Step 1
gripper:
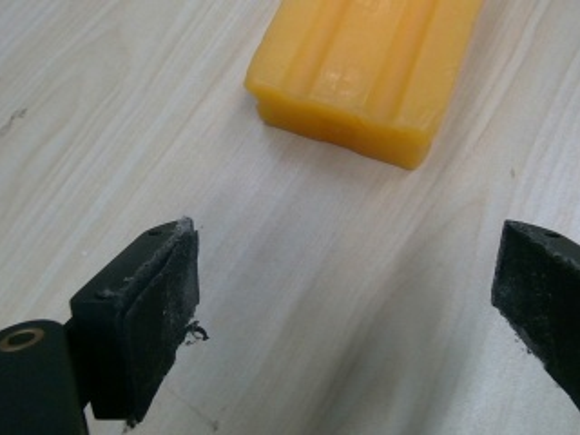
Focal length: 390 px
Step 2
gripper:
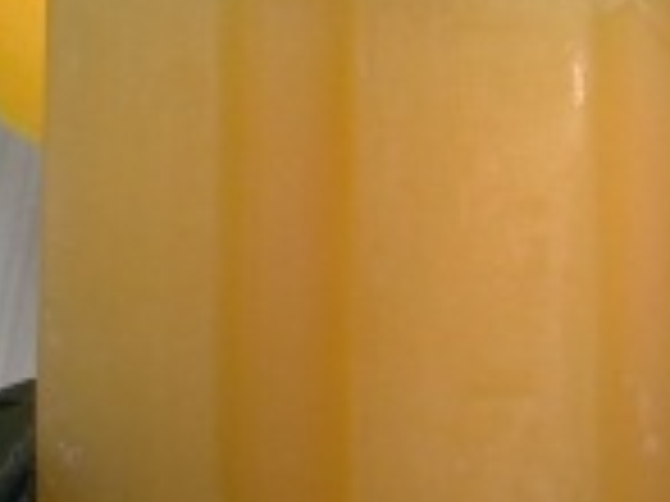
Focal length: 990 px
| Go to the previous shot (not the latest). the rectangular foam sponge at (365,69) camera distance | 134 mm |
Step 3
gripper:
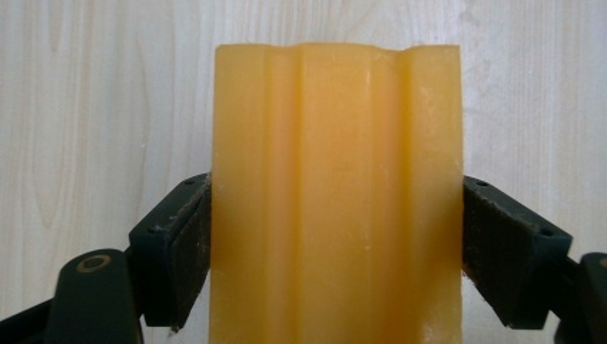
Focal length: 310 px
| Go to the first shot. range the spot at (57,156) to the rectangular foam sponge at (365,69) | 139 mm |
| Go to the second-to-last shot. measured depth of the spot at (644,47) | 78 mm |
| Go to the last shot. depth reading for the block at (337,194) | 74 mm |
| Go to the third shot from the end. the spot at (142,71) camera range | 186 mm |
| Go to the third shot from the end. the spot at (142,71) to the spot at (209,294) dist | 109 mm |
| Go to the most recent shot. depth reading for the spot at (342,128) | 75 mm |
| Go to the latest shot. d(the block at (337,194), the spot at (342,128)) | 16 mm |
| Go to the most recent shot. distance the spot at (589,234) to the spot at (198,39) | 244 mm |
